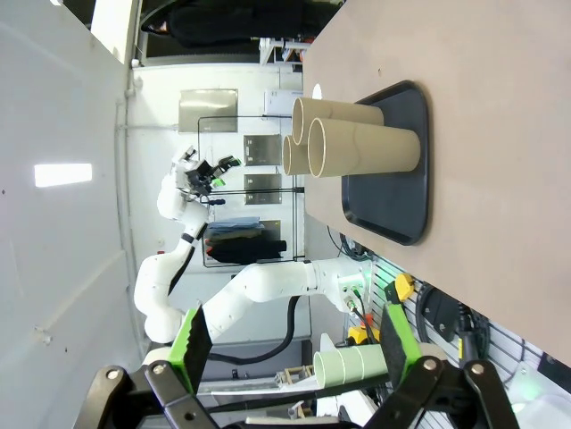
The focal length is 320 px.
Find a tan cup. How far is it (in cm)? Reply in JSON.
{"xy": [343, 147], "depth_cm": 42.3}
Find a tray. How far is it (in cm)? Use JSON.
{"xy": [385, 203], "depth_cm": 57.6}
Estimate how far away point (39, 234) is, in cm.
194.8
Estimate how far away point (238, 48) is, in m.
4.071
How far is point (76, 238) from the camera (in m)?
2.577
